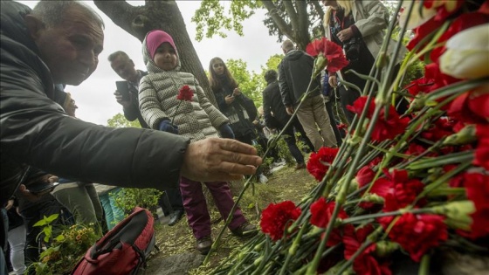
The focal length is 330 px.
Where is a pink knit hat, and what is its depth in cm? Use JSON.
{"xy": [157, 41], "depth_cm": 198.6}
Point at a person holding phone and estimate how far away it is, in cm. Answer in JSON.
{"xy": [134, 113], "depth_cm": 286.8}
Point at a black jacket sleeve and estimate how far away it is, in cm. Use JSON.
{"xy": [284, 85], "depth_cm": 301.0}
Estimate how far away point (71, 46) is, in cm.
119.8
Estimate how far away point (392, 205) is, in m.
0.578
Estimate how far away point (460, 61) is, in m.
0.526
